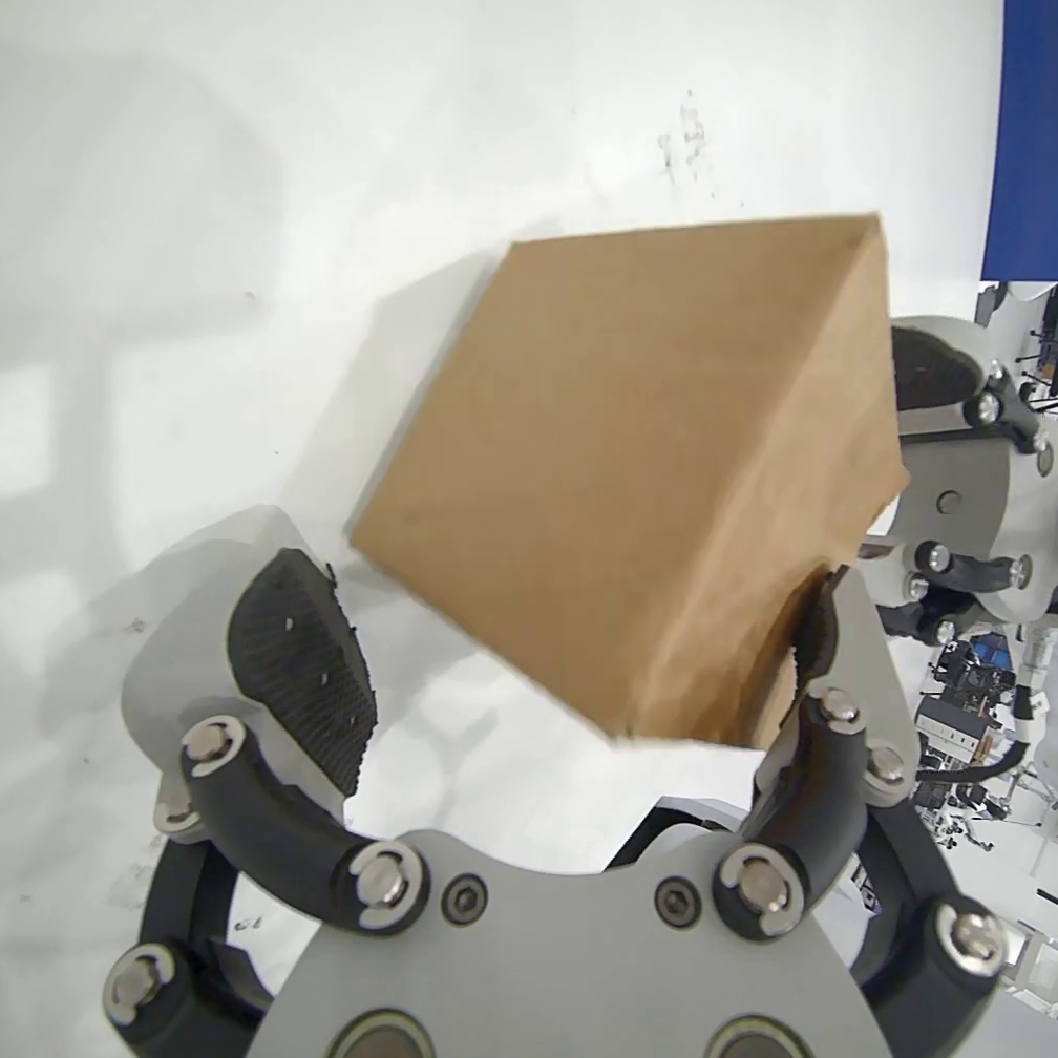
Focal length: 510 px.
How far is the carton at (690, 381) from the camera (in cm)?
8.5
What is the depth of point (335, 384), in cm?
10.4
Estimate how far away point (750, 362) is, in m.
0.08
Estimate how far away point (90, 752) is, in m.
0.09
